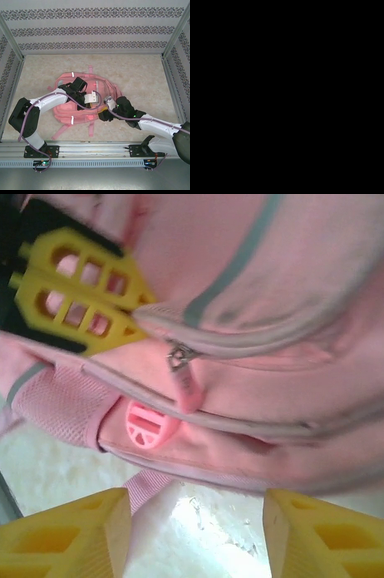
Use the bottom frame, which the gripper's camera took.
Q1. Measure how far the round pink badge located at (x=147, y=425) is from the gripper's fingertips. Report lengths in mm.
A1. Around 92 mm.

